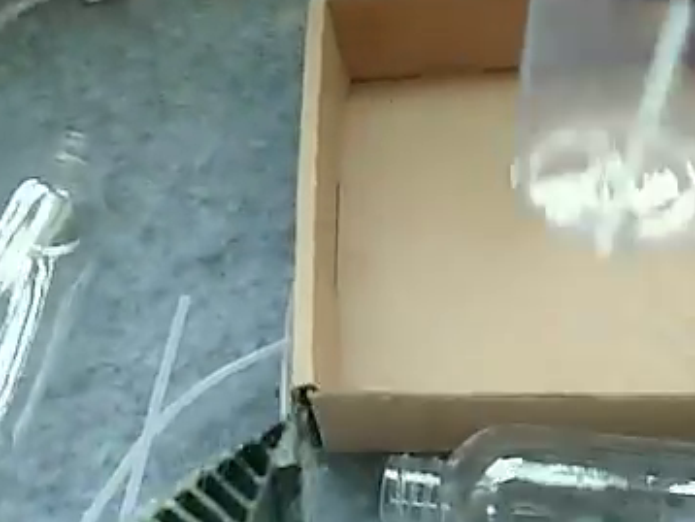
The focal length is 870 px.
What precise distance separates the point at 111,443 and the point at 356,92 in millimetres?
154

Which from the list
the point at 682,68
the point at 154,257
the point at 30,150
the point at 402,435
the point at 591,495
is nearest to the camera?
the point at 682,68

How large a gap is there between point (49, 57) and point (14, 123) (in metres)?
0.036

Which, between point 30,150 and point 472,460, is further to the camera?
point 30,150

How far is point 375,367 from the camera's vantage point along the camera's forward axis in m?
0.257

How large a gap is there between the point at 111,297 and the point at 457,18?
0.490 feet

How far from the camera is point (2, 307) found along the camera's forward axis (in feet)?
0.928

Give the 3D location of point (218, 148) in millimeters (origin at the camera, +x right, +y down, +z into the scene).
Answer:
(-47, -41, 318)

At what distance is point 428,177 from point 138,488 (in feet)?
0.452

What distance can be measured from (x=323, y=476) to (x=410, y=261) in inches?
3.01

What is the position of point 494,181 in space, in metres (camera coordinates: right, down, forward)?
(0.049, -0.026, 0.296)

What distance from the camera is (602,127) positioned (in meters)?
0.128

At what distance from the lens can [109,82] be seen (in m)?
0.344

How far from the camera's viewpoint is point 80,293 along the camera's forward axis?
28.5 cm

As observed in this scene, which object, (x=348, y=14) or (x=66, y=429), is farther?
(x=348, y=14)

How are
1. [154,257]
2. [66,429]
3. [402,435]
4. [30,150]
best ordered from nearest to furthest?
1. [402,435]
2. [66,429]
3. [154,257]
4. [30,150]

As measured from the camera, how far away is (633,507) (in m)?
0.200

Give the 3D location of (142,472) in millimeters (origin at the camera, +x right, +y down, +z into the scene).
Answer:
(-59, 60, 246)

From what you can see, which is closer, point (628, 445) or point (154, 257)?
point (628, 445)

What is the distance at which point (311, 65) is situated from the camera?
27.7 centimetres

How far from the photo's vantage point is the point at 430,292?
10.72 inches

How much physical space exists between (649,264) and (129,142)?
0.186 m

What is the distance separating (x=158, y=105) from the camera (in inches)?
13.15
